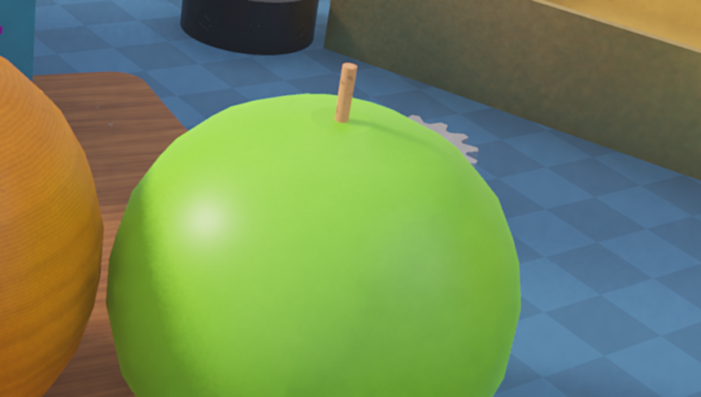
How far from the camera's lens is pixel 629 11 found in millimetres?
547

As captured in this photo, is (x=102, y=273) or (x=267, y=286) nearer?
(x=267, y=286)

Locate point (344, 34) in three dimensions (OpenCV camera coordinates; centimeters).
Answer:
(-0.2, -5.7, 45.9)

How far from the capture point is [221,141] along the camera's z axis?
228mm

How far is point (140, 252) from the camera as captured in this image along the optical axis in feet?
0.737

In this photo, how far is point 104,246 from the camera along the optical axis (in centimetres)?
32.1

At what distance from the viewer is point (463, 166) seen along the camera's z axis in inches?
9.31

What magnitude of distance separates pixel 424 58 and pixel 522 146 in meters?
0.053

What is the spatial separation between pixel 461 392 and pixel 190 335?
0.154 ft

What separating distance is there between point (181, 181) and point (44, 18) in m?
0.245

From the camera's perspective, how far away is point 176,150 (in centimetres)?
23.6

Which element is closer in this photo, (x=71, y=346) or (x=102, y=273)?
(x=71, y=346)

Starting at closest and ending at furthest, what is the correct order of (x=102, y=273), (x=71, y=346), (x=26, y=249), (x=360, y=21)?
(x=26, y=249) → (x=71, y=346) → (x=102, y=273) → (x=360, y=21)

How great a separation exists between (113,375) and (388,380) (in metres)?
0.082

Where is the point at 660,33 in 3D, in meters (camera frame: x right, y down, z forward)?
(0.123, -0.065, 0.526)

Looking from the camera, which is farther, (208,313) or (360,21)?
(360,21)

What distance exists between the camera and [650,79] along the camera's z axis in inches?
16.08

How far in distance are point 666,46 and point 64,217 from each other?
0.779ft

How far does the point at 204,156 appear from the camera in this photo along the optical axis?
0.742ft

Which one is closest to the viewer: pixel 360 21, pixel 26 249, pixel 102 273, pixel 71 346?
pixel 26 249

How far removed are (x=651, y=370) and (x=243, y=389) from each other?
13.0 centimetres

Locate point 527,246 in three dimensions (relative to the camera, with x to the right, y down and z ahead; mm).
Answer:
(47, 13, 355)

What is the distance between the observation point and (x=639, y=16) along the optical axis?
1.780 feet
